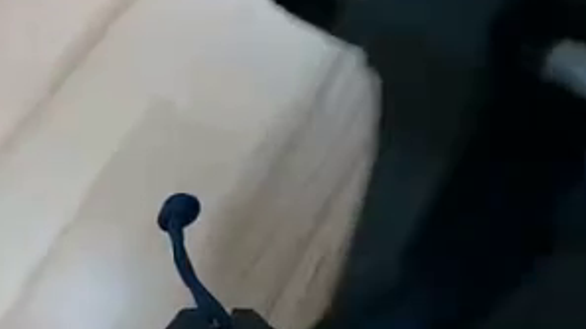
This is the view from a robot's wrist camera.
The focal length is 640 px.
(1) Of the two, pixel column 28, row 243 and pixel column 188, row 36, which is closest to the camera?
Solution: pixel column 28, row 243
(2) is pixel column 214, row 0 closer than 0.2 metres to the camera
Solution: No.
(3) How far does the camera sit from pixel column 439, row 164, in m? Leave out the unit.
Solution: 0.118
